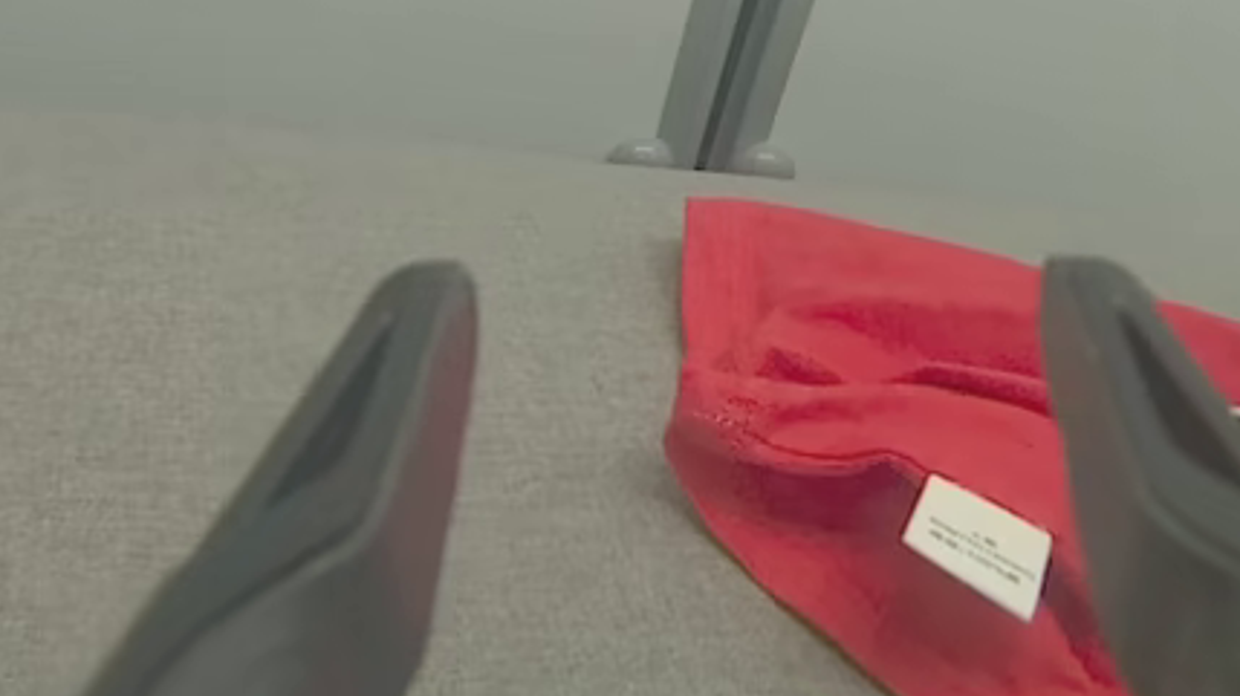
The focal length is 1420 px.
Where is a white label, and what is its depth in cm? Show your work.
Position in the image: (978, 538)
Edges: (914, 513), (1042, 580)
Size in the image = √((1042 − 914)² + (580 − 513)²) = 144 px
Physical size ≈ 2.6 cm
Distance from the camera = focal length × physical size / size in the image = 1420 × 2.6 / 144 = 25.6 cm
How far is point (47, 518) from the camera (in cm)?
24.6
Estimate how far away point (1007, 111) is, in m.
0.84
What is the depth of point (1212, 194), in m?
0.92
